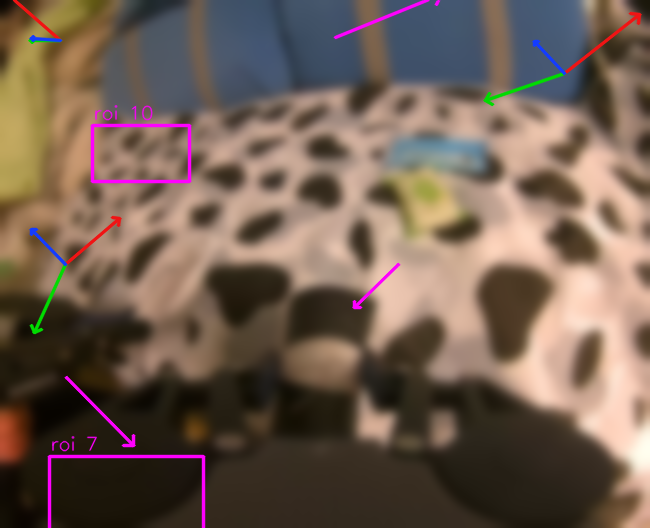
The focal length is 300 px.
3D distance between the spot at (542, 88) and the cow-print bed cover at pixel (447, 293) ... 17.6 inches
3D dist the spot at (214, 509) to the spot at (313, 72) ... 25.7 inches
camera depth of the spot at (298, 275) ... 11.9 inches
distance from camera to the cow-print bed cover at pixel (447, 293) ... 9.7 inches
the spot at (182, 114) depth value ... 25.6 inches
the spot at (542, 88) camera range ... 14.3 inches
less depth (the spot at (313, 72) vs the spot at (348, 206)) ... the spot at (348, 206)
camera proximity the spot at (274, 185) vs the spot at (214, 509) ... the spot at (214, 509)
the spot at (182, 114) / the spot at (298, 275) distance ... 24.6 inches
